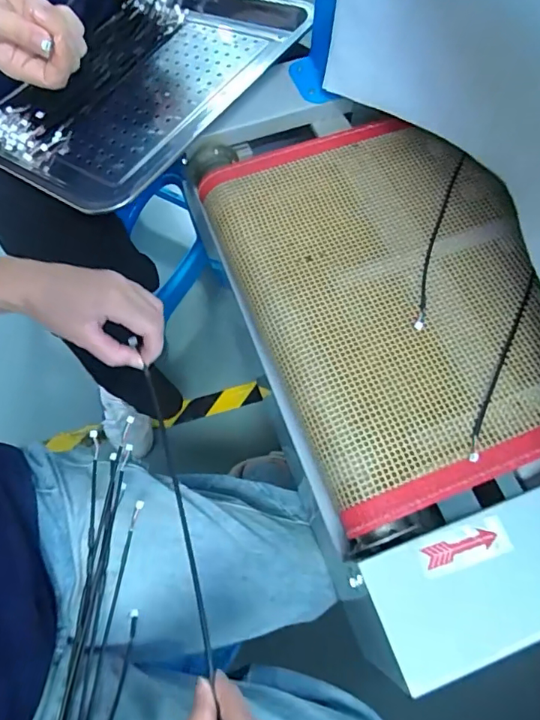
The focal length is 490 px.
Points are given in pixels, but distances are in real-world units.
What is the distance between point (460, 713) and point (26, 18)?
1253 millimetres

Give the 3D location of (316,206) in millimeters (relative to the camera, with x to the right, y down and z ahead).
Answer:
(50, -167, 518)

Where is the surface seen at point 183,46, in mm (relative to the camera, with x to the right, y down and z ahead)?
(-114, -415, 601)

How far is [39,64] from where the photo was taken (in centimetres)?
37.3

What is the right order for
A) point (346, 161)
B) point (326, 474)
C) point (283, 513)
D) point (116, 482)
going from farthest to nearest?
point (283, 513), point (346, 161), point (116, 482), point (326, 474)

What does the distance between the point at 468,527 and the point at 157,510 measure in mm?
283

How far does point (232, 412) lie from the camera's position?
3.343 ft

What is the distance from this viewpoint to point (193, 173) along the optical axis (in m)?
0.576

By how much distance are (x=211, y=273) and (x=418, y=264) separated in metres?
0.689

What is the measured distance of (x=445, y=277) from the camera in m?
0.494

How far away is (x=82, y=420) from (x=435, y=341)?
29.70 inches

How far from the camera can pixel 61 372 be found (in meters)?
0.966

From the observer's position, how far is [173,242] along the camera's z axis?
46.48 inches

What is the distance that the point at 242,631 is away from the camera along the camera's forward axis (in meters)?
0.511

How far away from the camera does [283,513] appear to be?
604 millimetres

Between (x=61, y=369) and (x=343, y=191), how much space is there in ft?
2.279

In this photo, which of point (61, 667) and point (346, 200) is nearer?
point (61, 667)

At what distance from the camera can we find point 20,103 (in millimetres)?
536

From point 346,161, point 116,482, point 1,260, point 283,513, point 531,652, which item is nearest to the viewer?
point 1,260

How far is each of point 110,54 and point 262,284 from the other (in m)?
0.392

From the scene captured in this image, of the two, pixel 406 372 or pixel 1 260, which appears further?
pixel 406 372

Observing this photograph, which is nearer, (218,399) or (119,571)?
(119,571)

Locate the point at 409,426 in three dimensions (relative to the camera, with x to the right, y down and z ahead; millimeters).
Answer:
(120, 54, 442)
